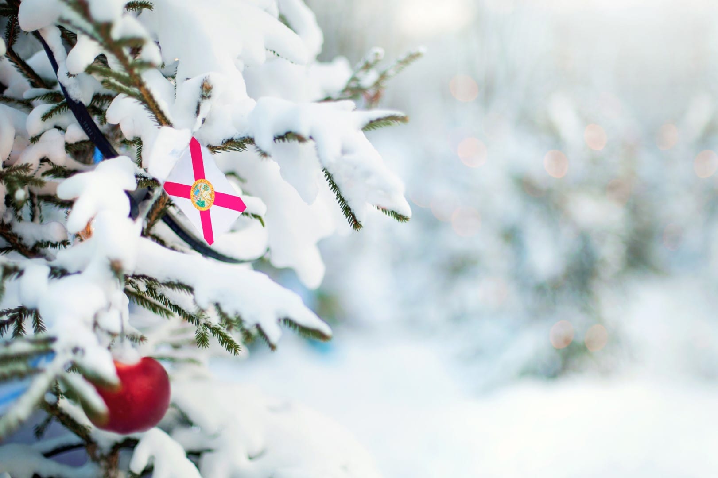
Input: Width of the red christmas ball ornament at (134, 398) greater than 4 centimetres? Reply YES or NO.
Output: YES.
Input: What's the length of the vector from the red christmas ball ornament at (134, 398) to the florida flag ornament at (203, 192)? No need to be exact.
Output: Best guess: 18 centimetres.
